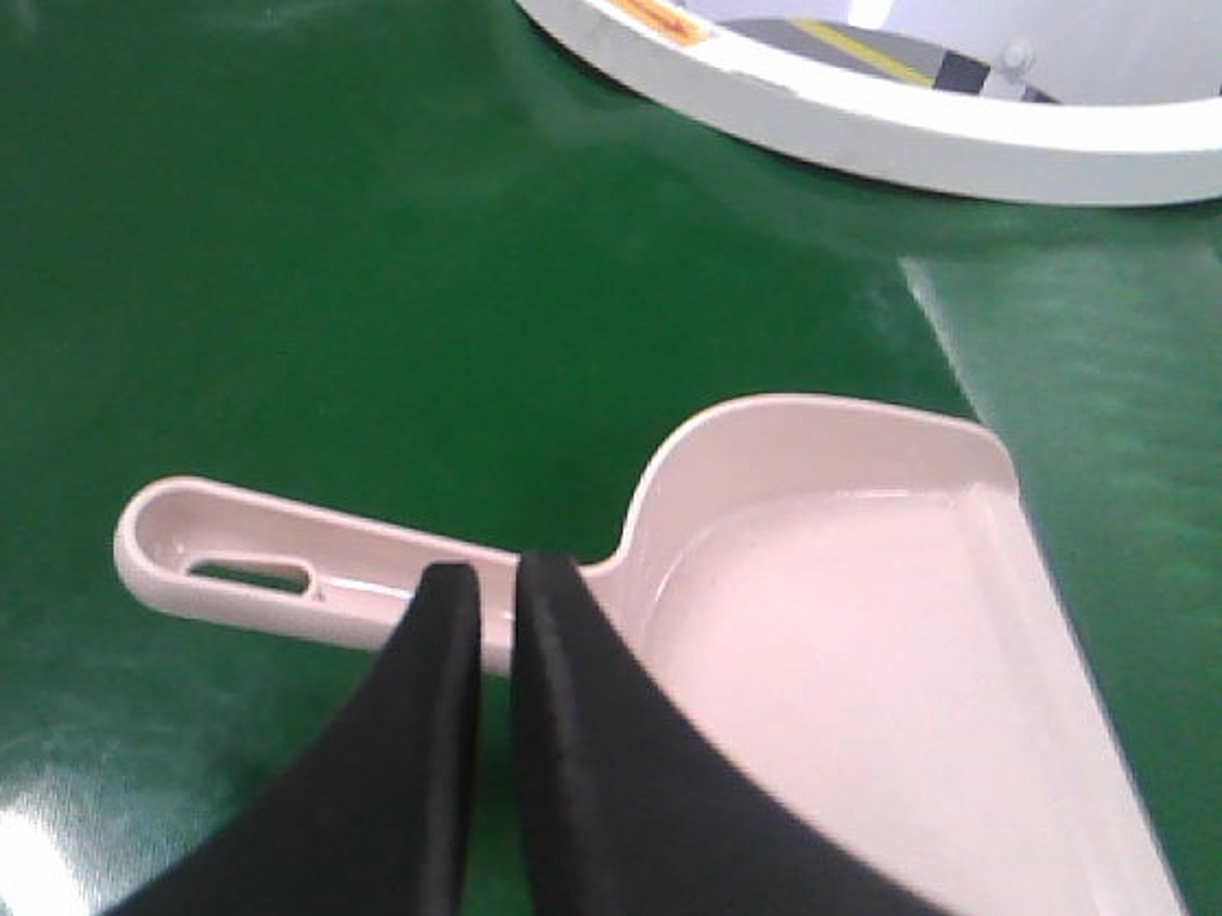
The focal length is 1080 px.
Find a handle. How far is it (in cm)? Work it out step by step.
Position in the image: (213, 552)
Endpoints: (304, 637), (328, 510)
Apparent span = sqrt((328 - 304)^2 + (637 - 510)^2) = 129 px
Physical span: about 3.0 cm
Depth = focal length * physical span / apparent span = 1080 * 3.0 / 129 = 25.1 cm
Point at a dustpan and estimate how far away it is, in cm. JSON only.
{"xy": [825, 582], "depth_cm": 36.8}
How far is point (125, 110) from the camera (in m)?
0.546
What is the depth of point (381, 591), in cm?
27.3
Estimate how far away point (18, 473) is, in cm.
37.8
